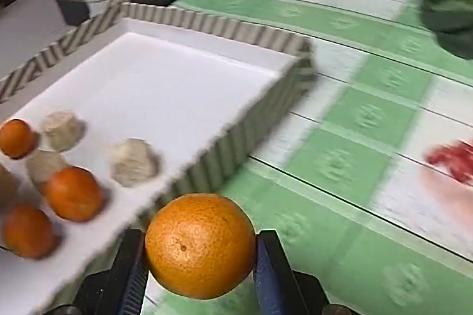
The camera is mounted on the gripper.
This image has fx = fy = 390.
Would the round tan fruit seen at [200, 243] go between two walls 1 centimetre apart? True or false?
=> False.
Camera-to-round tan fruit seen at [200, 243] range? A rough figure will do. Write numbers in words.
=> Ten centimetres.
